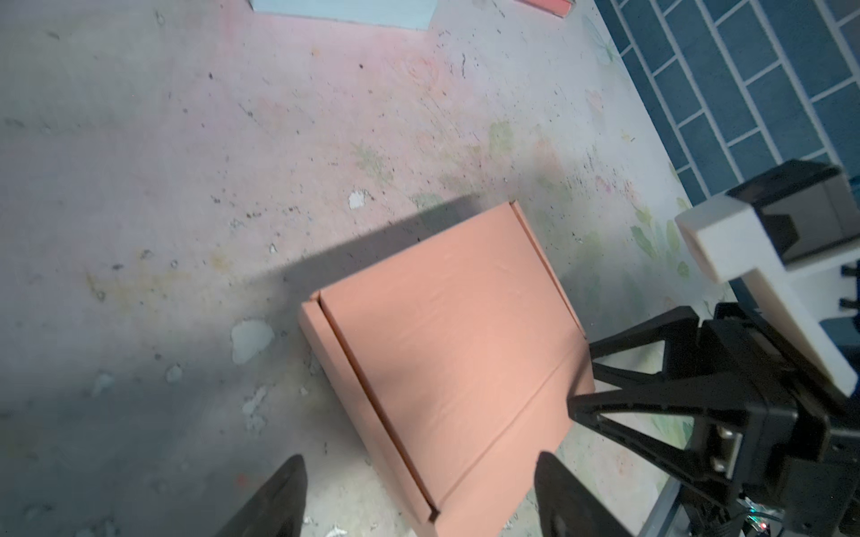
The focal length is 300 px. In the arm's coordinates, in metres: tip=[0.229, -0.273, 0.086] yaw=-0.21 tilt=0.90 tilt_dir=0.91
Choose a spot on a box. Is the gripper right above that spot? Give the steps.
Box: at (446, 336)
Going straight down, the gripper lands at: (370, 450)
Offset right in the image ≈ 0.036 m
Offset up in the image ≈ 0.048 m
Image right, in the arm's axes = (cos(yaw), sin(yaw)) = (cos(-0.21), sin(-0.21)) = (0.978, -0.208)
Image up, in the arm's axes = (-sin(yaw), cos(yaw)) = (0.208, 0.978)
Move = offset right × image right + offset up × image up = 0.036 × (0.978, -0.208) + 0.048 × (0.208, 0.978) = (0.045, 0.039) m
Target = tip + move = (0.229, -0.273) + (0.045, 0.039) = (0.274, -0.234) m
Length of the move = √(0.045² + 0.039²) = 0.060 m
Lined up (within 0.02 m)? 0.060 ≥ 0.02, so no
